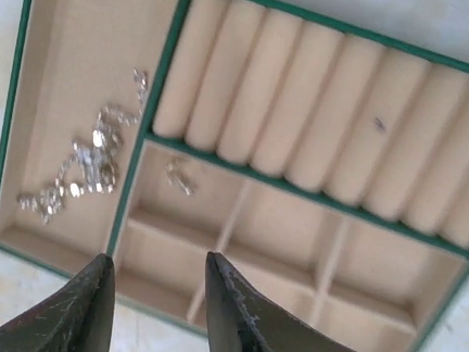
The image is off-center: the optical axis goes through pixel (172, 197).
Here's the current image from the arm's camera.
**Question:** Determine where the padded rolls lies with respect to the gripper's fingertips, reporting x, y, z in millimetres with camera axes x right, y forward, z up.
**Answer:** (63, 40, 52)

